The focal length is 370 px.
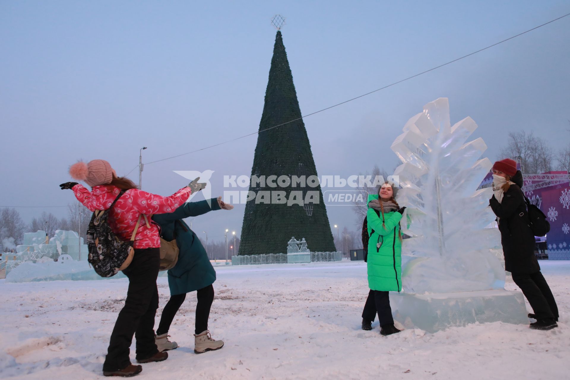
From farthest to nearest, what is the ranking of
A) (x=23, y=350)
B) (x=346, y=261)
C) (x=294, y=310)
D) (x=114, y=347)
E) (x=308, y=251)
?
(x=346, y=261) → (x=308, y=251) → (x=294, y=310) → (x=23, y=350) → (x=114, y=347)

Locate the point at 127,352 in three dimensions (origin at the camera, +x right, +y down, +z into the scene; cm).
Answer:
(-103, 107, 244)

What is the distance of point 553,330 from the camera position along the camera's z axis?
2855 millimetres

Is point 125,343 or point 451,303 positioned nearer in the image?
point 125,343

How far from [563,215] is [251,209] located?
15.8 m

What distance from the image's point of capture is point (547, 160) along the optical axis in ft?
106

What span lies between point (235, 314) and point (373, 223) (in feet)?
7.79

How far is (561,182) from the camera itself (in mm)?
19578

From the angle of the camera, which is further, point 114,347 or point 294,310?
point 294,310

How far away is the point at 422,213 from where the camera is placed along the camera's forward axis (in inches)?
144

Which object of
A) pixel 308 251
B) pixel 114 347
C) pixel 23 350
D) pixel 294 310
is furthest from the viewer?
pixel 308 251

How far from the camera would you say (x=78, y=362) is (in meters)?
2.66

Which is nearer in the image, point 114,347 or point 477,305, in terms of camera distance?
point 114,347

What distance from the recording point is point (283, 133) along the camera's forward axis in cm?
2041

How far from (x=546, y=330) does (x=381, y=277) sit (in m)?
1.29

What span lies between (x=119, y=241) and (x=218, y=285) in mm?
6937

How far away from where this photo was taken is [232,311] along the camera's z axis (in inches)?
198

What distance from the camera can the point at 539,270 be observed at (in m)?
3.29

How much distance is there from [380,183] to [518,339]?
2046 mm

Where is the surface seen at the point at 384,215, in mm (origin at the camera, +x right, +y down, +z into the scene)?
(927, 243, 3494)

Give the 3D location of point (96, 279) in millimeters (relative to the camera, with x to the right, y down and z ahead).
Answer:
(-6247, 2973, 12391)

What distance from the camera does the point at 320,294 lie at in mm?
6695

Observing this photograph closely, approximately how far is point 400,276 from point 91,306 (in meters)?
4.70
